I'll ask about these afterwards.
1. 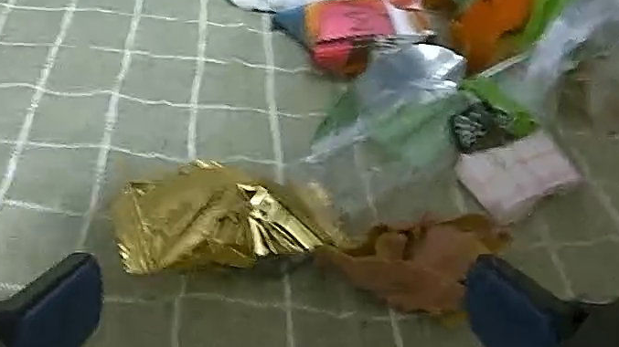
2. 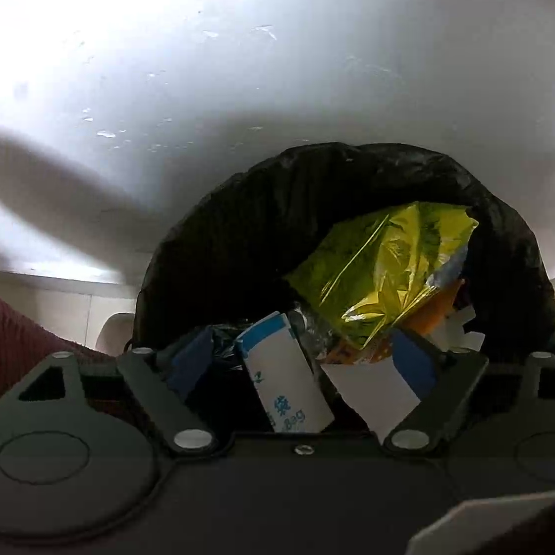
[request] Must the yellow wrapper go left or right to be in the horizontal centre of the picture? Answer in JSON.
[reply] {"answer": "left"}
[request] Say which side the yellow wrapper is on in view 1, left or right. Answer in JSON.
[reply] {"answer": "left"}
